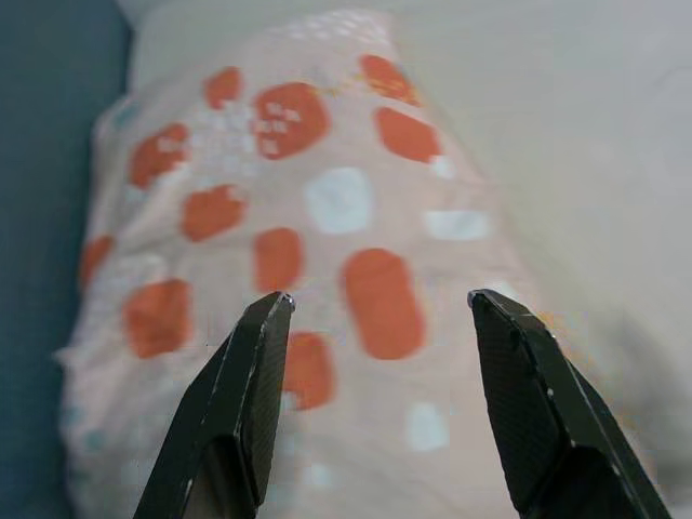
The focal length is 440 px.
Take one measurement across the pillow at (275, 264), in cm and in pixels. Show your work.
Real span ≈ 34.5 cm
Endpoints: (82, 264), (522, 264)
Apparent span = 522 − 82 = 440 px
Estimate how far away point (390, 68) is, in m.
0.415
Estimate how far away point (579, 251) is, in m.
0.376
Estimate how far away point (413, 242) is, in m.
0.286
